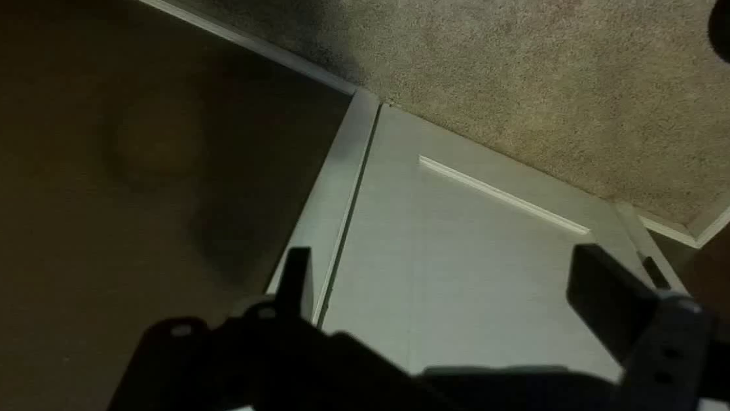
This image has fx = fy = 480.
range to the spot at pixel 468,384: 9.5 cm
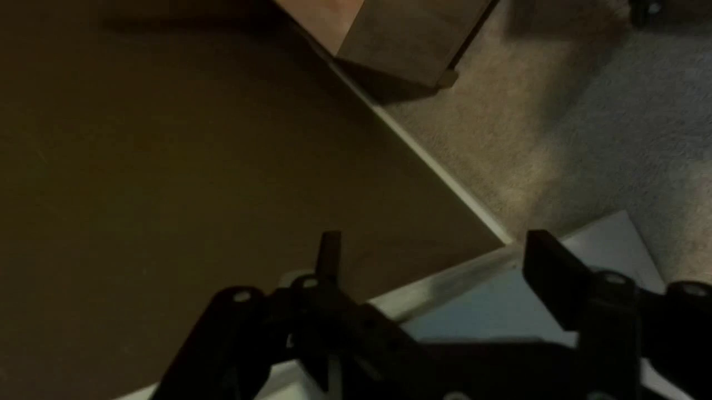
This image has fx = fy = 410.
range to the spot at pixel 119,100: 64.7 cm
